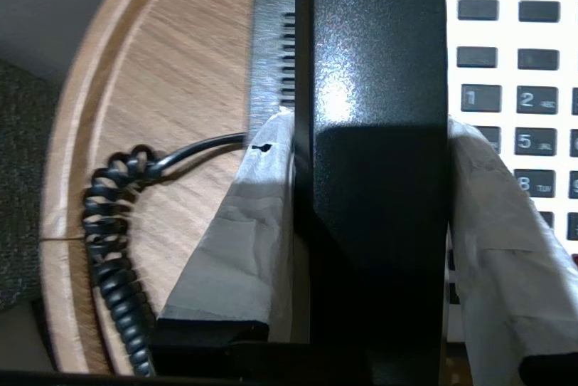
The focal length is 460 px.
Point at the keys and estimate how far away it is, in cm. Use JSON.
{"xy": [537, 101], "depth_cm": 16.6}
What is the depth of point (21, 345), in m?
0.414
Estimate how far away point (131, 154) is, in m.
0.202
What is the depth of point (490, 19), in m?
0.167
